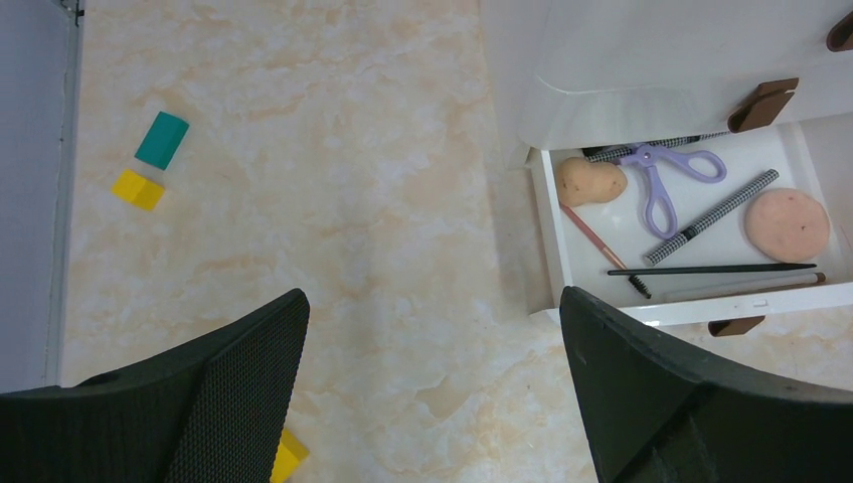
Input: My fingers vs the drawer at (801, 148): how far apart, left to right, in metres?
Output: right: 0.31 metres
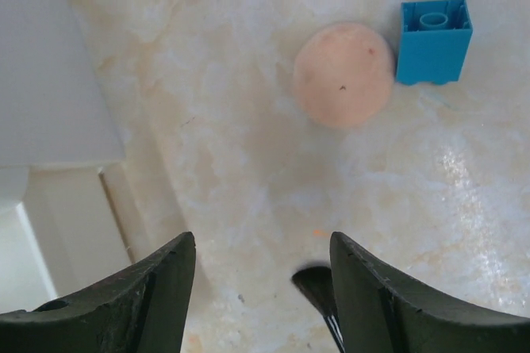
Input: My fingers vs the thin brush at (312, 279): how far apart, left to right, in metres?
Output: right: 0.03 metres
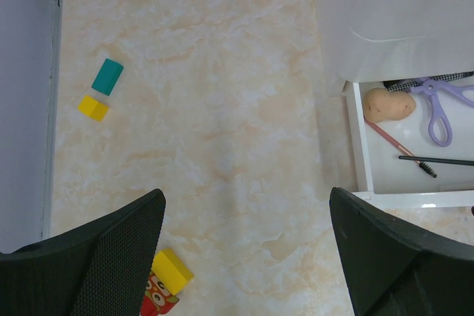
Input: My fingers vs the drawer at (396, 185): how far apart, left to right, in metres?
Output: right: 0.17 metres
